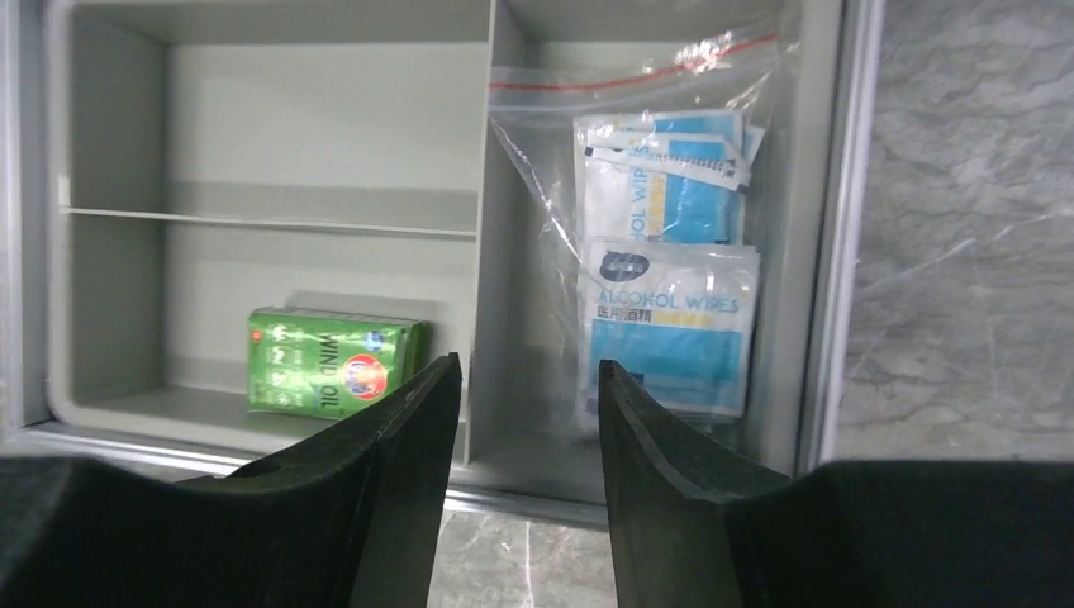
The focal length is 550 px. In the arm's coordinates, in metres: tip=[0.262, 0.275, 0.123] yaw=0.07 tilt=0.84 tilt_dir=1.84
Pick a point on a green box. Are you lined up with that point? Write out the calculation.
Green box: at (333, 360)
Where the gripper would land if it went straight down: (549, 354)
Error right in the picture ≈ -0.067 m
Error up in the picture ≈ -0.001 m
Picture right, in the arm's axes = (cos(yaw), sin(yaw)) = (cos(0.07), sin(0.07)) = (0.998, 0.070)
Picture up, in the arm's axes = (-sin(yaw), cos(yaw)) = (-0.070, 0.998)
Move = error right × picture right + error up × picture up = -0.067 × (0.998, 0.070) + (-0.001) × (-0.070, 0.998) = (-0.067, -0.006) m
Goal = tip + move = (0.262, 0.275) + (-0.067, -0.006) = (0.195, 0.269) m
Length of the move = √((-0.067)² + (-0.006)²) = 0.067 m
Lined up (within 0.02 m)? 0.067 ≥ 0.02, so no
